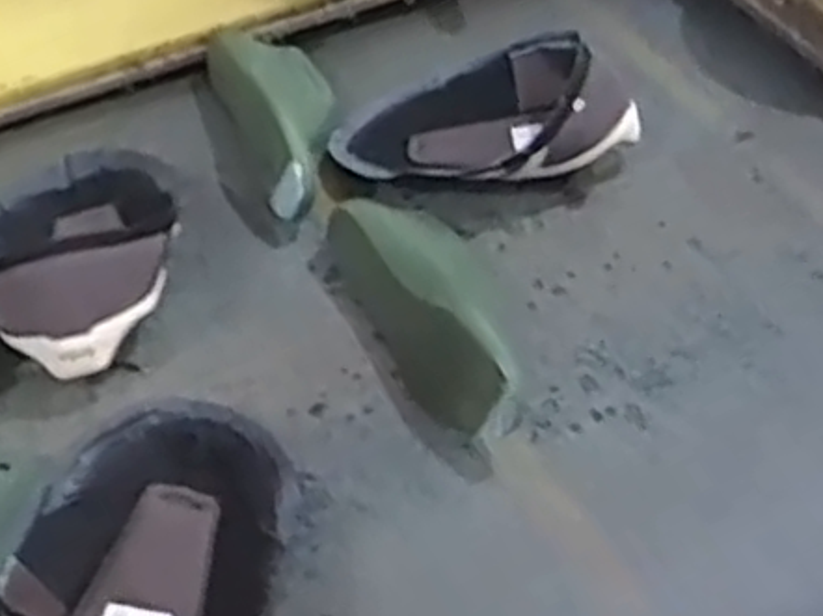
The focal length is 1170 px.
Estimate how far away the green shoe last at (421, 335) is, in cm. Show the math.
Edge pixels: (354, 199), (496, 430)
Actual span ≈ 19.7 cm
Span in pixels = √((496 - 354)² + (430 - 199)²) = 271 px
Depth = focal length × actual span / span in pixels = 1170 × 19.7 / 271 = 85.1 cm
